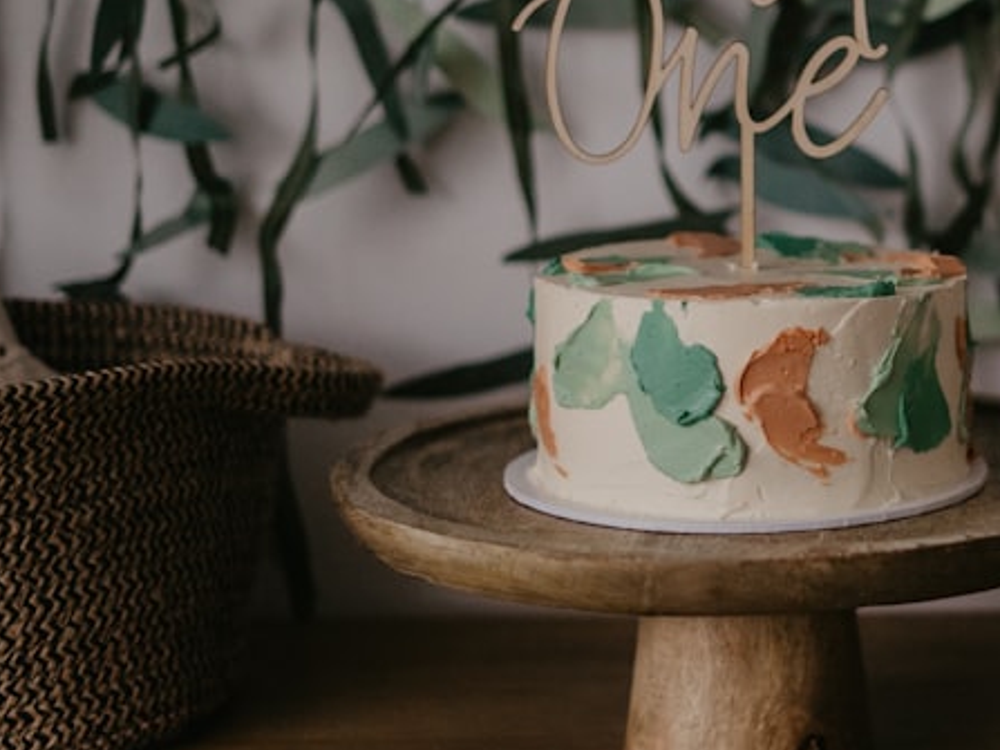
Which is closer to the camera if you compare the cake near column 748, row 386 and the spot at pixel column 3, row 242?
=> the cake near column 748, row 386
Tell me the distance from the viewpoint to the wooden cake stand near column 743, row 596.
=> 104 centimeters
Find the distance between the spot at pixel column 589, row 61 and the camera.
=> 132 centimeters
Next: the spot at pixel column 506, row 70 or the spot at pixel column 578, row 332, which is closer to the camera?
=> the spot at pixel column 578, row 332
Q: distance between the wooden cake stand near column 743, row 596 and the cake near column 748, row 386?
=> 8 centimeters
